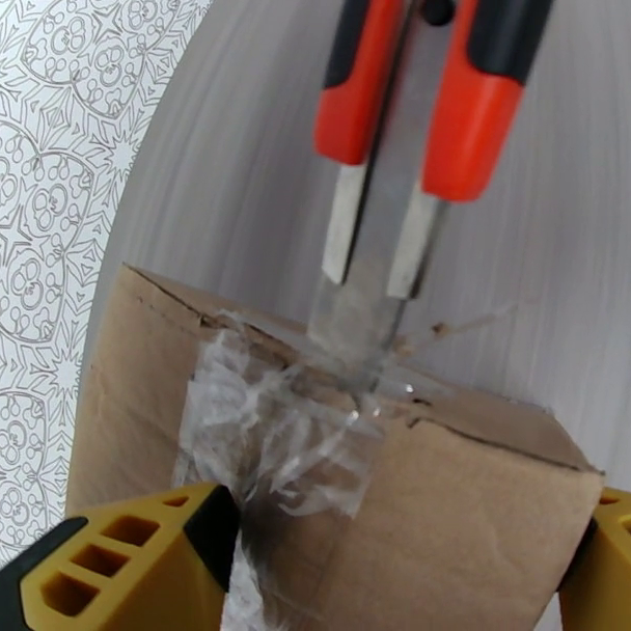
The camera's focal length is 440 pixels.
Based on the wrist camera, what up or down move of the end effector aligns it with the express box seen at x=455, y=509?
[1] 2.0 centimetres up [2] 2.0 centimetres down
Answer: [1] 2.0 centimetres up
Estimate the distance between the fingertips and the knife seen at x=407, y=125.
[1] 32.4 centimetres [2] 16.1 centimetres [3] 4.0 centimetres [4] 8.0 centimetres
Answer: [4] 8.0 centimetres
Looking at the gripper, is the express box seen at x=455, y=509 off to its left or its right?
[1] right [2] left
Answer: [1] right
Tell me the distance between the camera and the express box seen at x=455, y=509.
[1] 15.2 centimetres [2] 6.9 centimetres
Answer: [2] 6.9 centimetres
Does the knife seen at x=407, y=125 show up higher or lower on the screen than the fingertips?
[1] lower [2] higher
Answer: [2] higher
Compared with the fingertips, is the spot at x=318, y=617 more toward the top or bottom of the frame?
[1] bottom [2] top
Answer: [1] bottom
